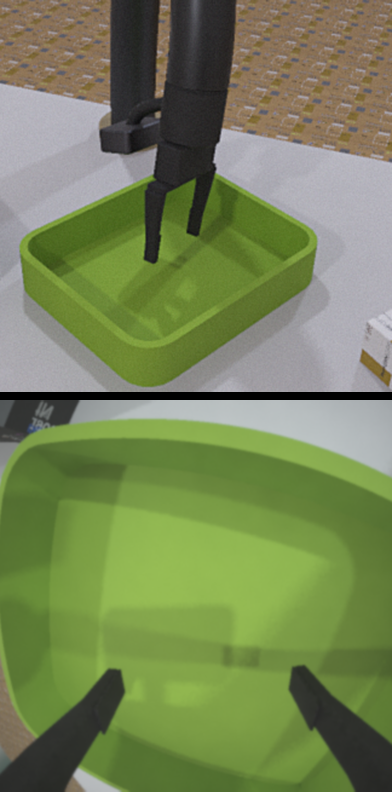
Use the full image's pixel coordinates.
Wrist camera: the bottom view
The tray at (225, 598) and the surface at (53, 613): which is further from the camera?
a. the tray at (225, 598)
b. the surface at (53, 613)
b
The surface at (57, 598) and the surface at (231, 520): which is further from the camera?
a. the surface at (231, 520)
b. the surface at (57, 598)
b
The surface at (126, 631) and the surface at (238, 512): which is further from the camera?
a. the surface at (238, 512)
b. the surface at (126, 631)
b
